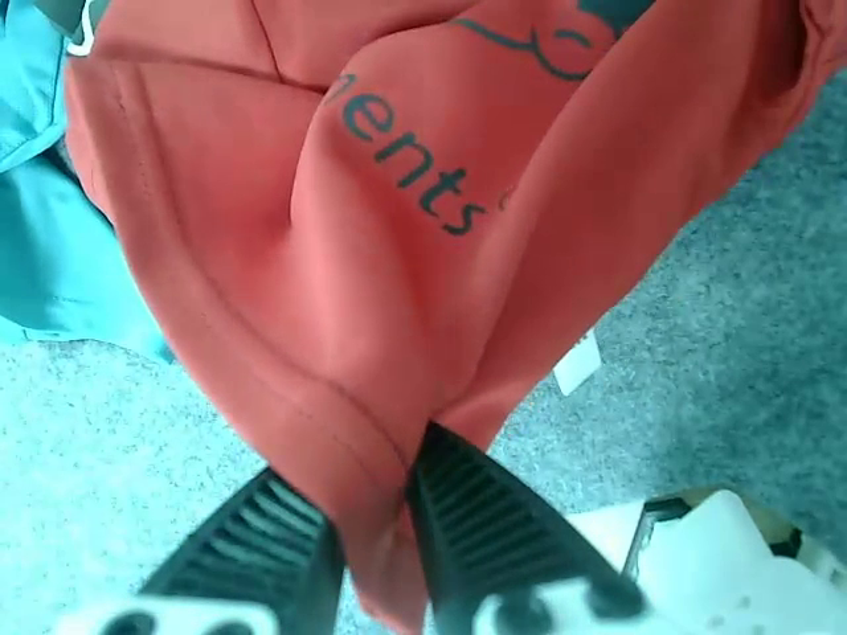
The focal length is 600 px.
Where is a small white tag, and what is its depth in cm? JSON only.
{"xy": [580, 363], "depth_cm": 21.0}
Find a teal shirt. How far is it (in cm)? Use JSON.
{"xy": [69, 287], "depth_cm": 22.3}
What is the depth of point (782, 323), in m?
0.20
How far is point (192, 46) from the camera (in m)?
0.16
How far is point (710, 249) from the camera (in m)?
0.20
